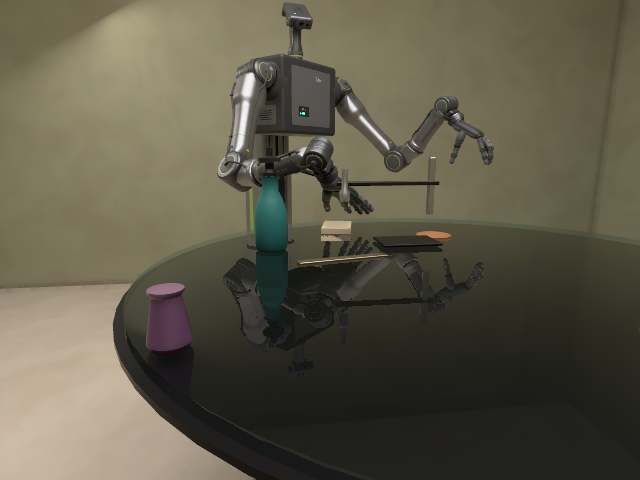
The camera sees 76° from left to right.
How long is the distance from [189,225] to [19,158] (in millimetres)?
1232

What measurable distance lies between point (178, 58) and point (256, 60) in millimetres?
1717

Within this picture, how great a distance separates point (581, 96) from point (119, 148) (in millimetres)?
3645

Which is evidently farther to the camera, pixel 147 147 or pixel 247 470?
pixel 147 147

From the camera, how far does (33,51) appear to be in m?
2.735

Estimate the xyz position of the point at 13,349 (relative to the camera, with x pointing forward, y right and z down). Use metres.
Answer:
(2.079, -1.569, 0.561)

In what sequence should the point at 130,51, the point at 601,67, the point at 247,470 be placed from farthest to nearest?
the point at 601,67 → the point at 130,51 → the point at 247,470

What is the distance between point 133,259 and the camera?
10.186ft

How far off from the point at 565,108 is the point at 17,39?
4.083 metres

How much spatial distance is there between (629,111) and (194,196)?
3447mm

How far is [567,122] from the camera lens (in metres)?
3.354

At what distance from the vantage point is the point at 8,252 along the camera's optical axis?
2973 mm

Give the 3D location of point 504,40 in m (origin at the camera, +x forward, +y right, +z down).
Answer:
(3.146, 1.429, -1.545)

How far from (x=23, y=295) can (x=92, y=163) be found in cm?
105.1

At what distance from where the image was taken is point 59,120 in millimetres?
2841

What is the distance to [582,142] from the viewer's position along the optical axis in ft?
11.182

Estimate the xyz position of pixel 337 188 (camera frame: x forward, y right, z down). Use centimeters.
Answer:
(118.3, 5.1, -15.0)

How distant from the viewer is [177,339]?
0.487m

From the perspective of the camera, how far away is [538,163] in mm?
3393

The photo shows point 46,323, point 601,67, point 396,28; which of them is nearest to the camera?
point 46,323

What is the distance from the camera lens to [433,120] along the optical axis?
1.678 m

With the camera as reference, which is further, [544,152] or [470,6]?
[544,152]

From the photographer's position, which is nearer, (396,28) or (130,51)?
(130,51)
